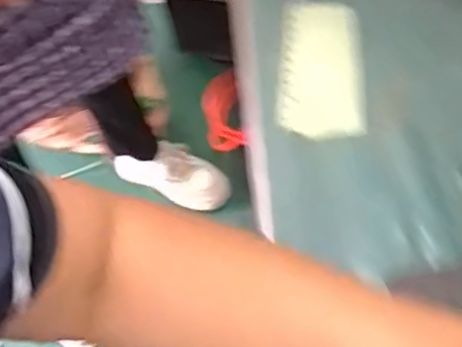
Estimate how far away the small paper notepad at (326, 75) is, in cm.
53.0
